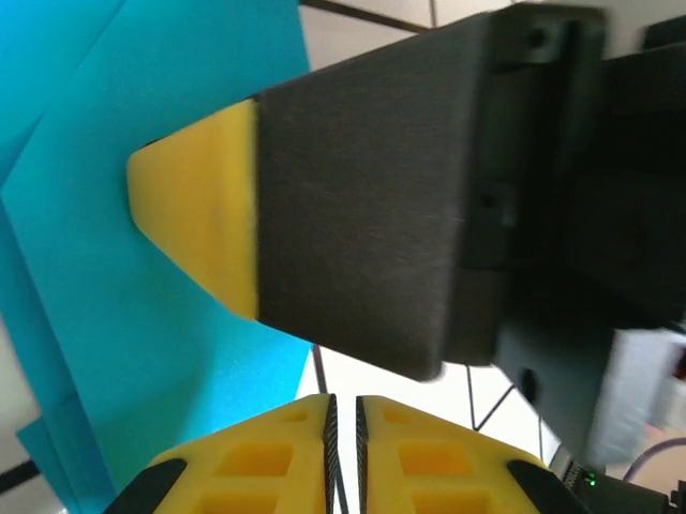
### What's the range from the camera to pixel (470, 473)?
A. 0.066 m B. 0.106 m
A

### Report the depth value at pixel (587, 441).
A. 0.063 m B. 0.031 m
A

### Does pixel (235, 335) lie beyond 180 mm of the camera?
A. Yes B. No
B

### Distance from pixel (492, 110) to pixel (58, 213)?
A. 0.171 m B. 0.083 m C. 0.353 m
B

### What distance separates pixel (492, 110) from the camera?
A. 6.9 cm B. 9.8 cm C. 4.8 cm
A

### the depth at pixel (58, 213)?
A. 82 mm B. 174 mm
A

